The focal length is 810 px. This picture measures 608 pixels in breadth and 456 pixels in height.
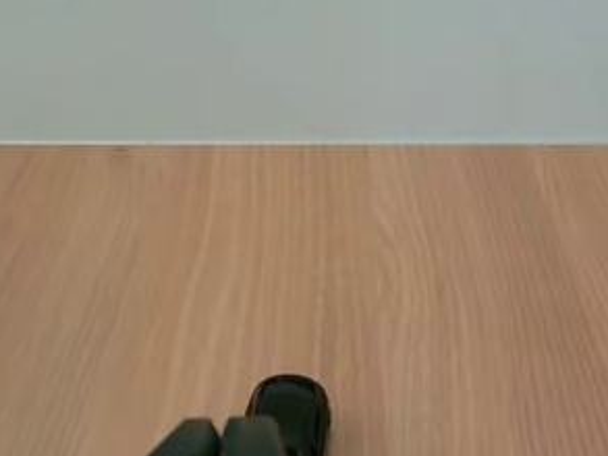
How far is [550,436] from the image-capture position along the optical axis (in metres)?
0.275

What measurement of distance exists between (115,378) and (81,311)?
0.137 feet

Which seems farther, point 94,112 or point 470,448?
point 94,112

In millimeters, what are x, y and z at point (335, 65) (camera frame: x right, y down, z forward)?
(16, -83, 408)

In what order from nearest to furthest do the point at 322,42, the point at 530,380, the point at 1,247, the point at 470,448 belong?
the point at 470,448 → the point at 530,380 → the point at 1,247 → the point at 322,42

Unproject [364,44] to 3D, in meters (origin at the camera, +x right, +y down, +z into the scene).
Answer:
(0.030, -0.092, 0.402)

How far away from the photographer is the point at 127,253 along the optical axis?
36.0 centimetres

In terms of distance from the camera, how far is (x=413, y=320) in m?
0.324

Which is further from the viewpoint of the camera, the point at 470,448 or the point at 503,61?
the point at 503,61

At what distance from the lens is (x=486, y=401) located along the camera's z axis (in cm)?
28.9

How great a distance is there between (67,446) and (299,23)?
0.745ft

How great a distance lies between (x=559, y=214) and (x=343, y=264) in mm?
110

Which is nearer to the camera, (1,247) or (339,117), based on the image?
(1,247)

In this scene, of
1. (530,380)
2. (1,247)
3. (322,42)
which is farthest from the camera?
(322,42)

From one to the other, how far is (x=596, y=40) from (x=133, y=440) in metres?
0.291

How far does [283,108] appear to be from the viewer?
423mm

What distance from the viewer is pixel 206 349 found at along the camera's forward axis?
1.024 feet

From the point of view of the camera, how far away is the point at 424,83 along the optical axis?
1.358ft

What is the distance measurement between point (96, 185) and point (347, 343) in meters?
0.166

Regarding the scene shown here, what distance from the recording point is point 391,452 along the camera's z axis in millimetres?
271

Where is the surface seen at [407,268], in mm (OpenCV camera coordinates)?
(45, 18, 349)

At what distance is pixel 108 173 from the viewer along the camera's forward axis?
0.415 m

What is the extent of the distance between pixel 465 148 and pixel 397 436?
0.652ft
